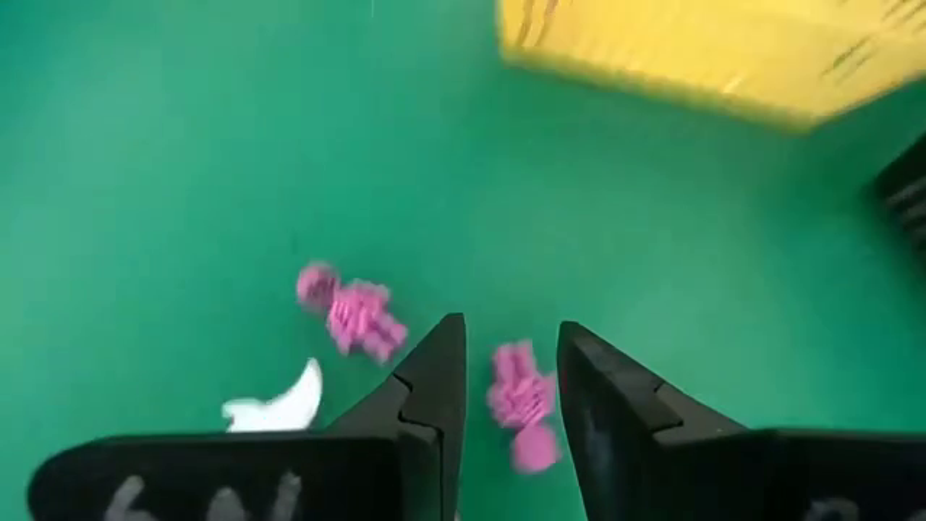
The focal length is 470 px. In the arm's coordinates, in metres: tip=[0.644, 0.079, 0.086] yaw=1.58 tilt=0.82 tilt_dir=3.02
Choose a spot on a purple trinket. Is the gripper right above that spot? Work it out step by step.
Purple trinket: pixel (523, 413)
Spot straight below the gripper: (483, 378)
Error right in the image: about 0.011 m
Error up in the image: about -0.010 m
Image right, in the arm's axes = (cos(yaw), sin(yaw)) = (cos(1.58), sin(1.58)) = (-0.009, 1.000)
Image up, in the arm's axes = (-sin(yaw), cos(yaw)) = (-1.000, -0.009)
Move = error right * image right + error up * image up = 0.011 * (-0.009, 1.000) + (-0.010) * (-1.000, -0.009) = (0.010, 0.011) m
Goal = tip + move = (0.644, 0.079) + (0.010, 0.011) = (0.654, 0.090) m
Distance to move = sqrt(0.010^2 + 0.011^2) = 0.015 m
Lined up (within 0.02 m)? 0.015 < 0.02, so yes
